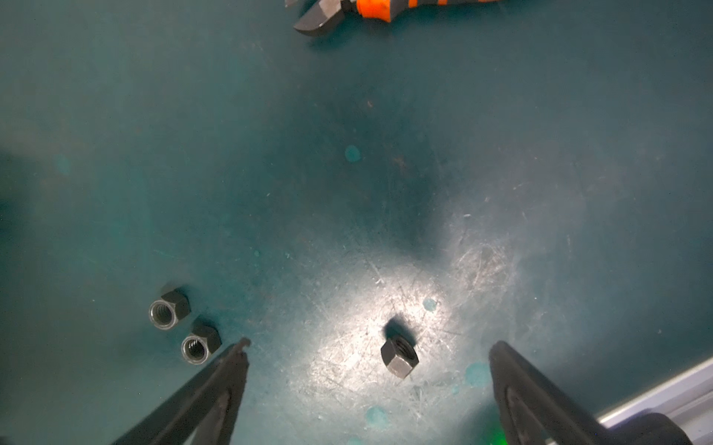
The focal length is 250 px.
Which is nearer the gripper, the dark nut at (x=399, y=357) or the black nut at (x=201, y=343)?
[A] the black nut
[B] the dark nut
Answer:
B
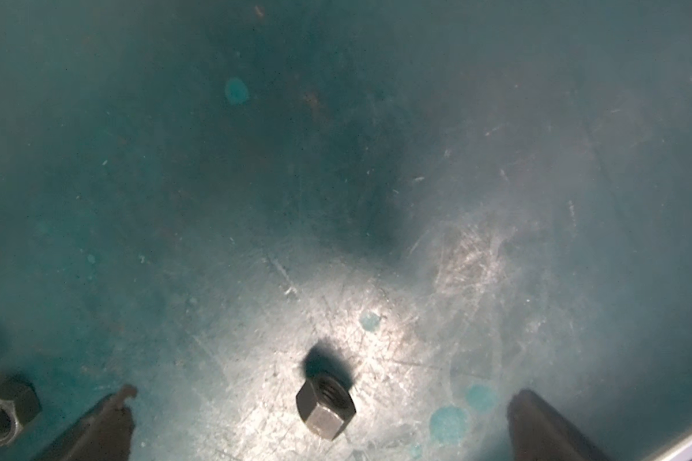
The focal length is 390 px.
Which is nearer the gripper, the black nut at (x=3, y=412) or the dark nut at (x=326, y=408)?
[A] the dark nut
[B] the black nut
Answer:
A
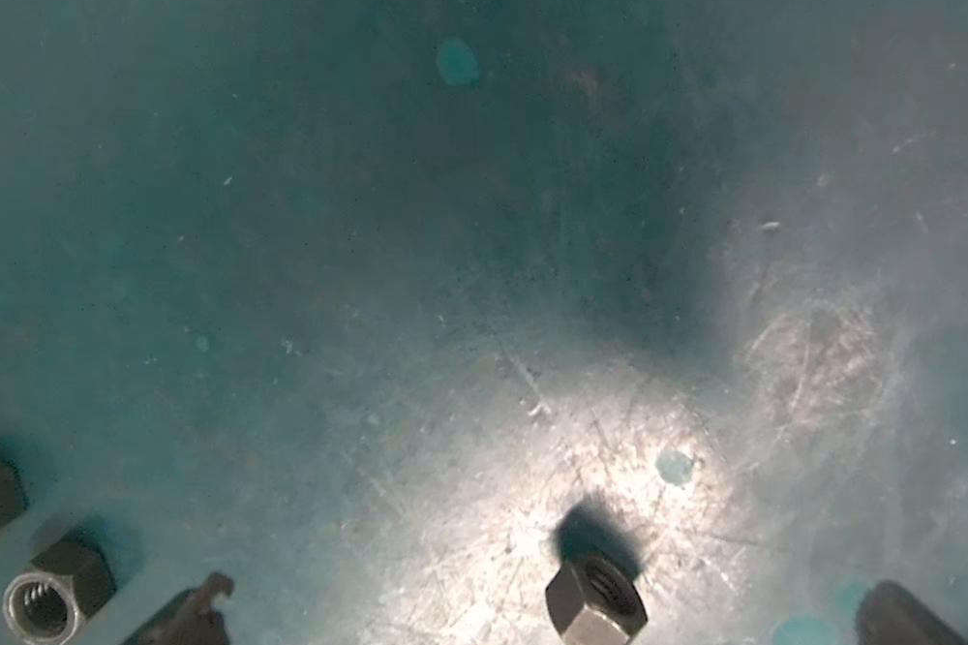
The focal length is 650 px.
Which is nearer the gripper, the black nut at (x=61, y=589) or the dark nut at (x=597, y=613)?
[A] the dark nut
[B] the black nut
Answer:
A
